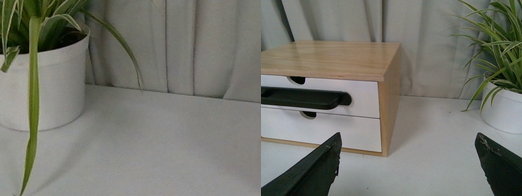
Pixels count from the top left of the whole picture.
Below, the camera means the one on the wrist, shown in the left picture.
[request] Estimate, in the real 3D scene, the distance from the spot at 0,59 to the spot at 133,155.
[reply] 217 millimeters
[request] Please report how much more distance separates the camera from the spot at 75,125 than from the spot at 0,59.
[reply] 100 millimeters
[request] Work out how far the spot at 203,120 is from the spot at 195,98.
[reply] 82 millimeters
[request] Could you check which is nearer to the camera, the spot at 133,155 or the spot at 195,98?
[reply] the spot at 133,155
[request] What distance is the spot at 234,8 from the camera at?
[reply] 607 millimeters
[request] Estimate the distance that separates the spot at 234,8 and the spot at 183,16.
[reply] 84 millimeters
